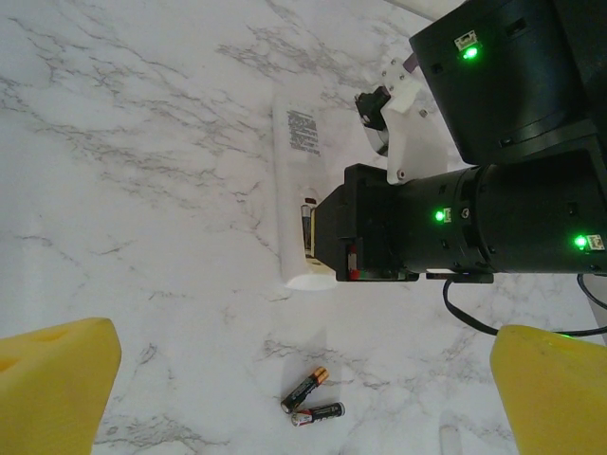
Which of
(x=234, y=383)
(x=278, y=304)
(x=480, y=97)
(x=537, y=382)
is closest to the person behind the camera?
(x=537, y=382)

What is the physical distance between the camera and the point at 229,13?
0.37m

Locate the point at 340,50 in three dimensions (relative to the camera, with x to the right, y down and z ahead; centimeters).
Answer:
(4.7, -21.3, 44.8)

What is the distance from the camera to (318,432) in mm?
276

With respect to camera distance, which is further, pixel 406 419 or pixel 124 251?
pixel 406 419

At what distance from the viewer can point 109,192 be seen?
0.25 m

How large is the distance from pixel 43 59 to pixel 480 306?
1.553 ft

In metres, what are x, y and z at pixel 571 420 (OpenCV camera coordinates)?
(0.050, 0.036, 0.069)

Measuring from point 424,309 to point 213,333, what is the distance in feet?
0.72

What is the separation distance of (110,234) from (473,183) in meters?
0.22

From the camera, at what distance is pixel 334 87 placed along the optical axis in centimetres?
41.9

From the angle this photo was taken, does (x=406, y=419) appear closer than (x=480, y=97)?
No

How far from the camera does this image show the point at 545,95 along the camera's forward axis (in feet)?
0.42

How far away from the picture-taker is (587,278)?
60.3 cm

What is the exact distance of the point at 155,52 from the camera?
1.019 ft

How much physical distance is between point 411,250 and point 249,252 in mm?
137

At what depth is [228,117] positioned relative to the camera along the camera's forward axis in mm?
328

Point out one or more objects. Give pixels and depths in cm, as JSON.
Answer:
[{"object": "remote", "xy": [297, 180], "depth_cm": 32.0}]
